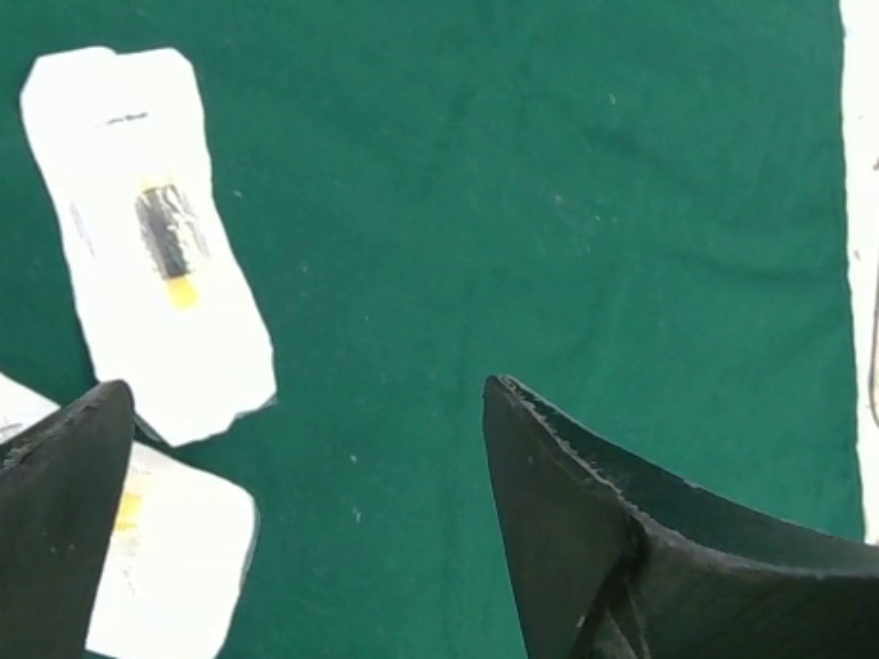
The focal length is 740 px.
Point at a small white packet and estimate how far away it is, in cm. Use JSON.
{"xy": [168, 310], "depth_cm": 21.4}
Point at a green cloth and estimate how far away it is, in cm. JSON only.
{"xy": [513, 52], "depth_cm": 30.6}
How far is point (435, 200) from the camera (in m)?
0.275
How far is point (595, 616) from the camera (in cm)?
8.7
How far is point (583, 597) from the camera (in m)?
0.091
